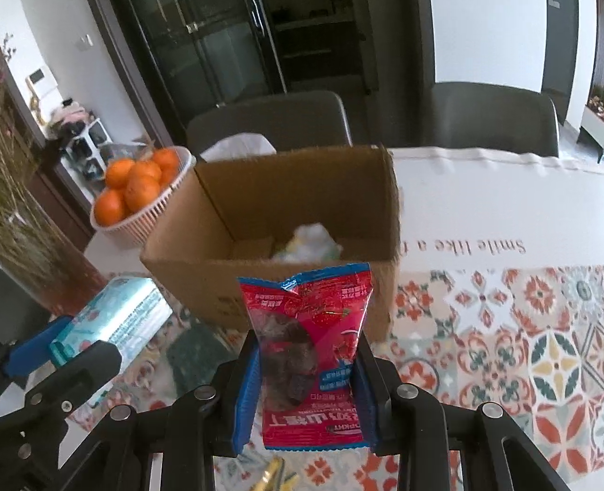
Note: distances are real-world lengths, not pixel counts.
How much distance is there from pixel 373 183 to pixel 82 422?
1.750 feet

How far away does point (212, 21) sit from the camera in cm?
107.3

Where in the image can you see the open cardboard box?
(295,215)

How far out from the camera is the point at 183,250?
0.317 m

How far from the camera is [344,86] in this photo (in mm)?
2451

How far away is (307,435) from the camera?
4.02 inches

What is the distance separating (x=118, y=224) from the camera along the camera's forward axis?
44.8 cm

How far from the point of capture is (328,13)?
2.279 m

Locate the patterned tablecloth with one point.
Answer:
(559,338)

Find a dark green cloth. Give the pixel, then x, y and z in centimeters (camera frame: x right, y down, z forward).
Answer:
[196, 352], at (-12.2, 12.1, 30.2)

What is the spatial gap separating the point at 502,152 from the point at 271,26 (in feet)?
3.957

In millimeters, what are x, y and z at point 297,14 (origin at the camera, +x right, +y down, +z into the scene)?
(-56, -2429, 2332)

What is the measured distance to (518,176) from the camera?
42.9 centimetres

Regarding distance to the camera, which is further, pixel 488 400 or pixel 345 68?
pixel 345 68

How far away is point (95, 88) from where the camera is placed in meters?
1.220

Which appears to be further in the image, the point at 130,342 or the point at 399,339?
the point at 399,339

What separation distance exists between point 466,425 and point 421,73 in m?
1.424

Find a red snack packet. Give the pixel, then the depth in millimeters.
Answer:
(309, 342), 103 millimeters

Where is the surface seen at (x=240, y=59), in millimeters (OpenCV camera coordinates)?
(-314, -954, 1238)

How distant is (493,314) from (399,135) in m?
1.507

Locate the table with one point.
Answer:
(535, 229)

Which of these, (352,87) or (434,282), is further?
(352,87)
